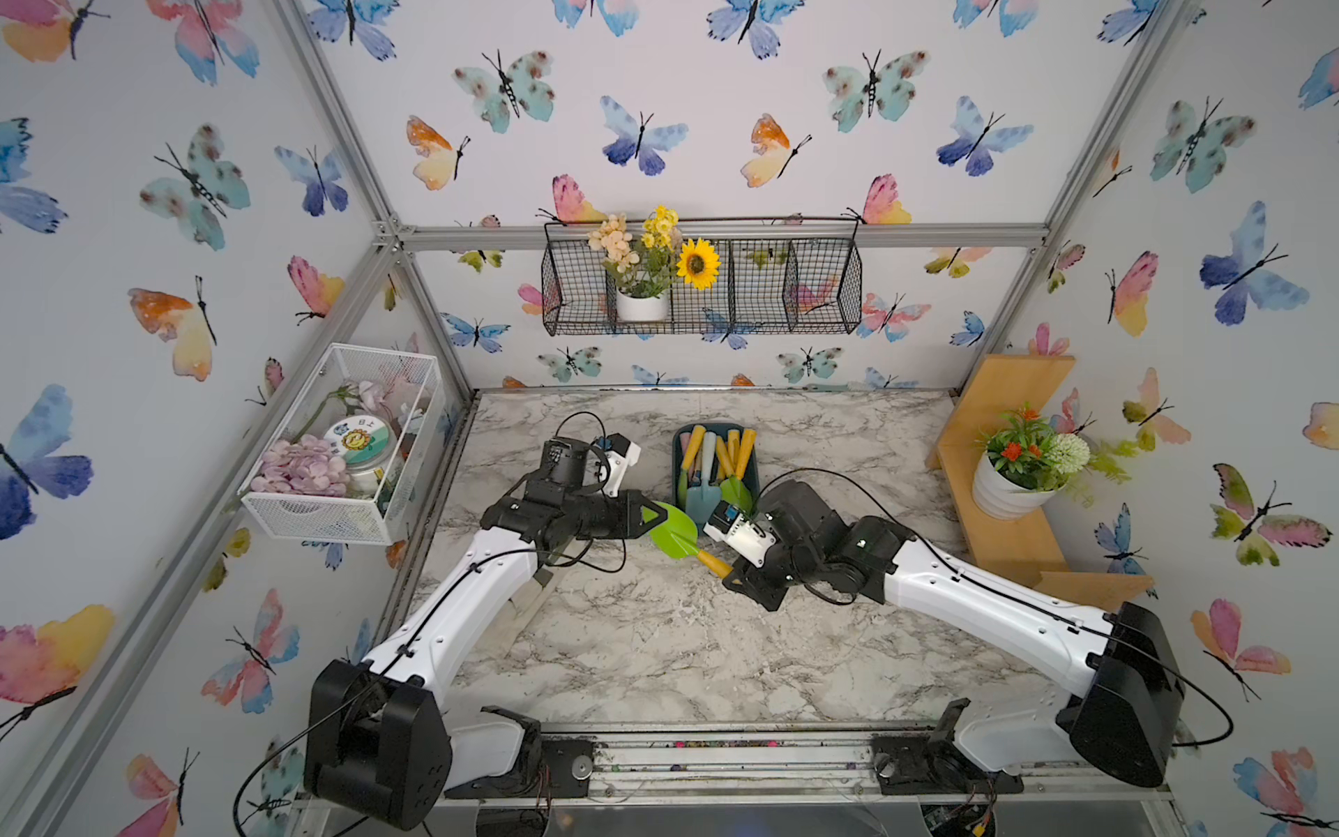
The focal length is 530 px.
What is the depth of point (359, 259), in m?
0.900
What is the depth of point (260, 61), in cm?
69.2
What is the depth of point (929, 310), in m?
1.106
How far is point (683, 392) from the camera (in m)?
1.256
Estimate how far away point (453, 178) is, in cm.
89.0
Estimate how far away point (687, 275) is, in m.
0.817
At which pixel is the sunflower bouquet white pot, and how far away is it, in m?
(646, 259), 0.879 m
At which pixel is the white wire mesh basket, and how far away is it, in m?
(350, 455), 0.653 m
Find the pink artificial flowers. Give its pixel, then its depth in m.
(308, 465), 0.608 m
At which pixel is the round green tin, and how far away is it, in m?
(363, 441), 0.667 m
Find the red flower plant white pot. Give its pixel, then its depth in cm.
(1019, 468), 83.2 cm
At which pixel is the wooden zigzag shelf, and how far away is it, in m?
(977, 388), 0.921 m
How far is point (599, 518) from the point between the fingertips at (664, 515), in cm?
13.4
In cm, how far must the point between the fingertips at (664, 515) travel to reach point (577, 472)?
18.7
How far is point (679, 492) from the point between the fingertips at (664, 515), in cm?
19.1
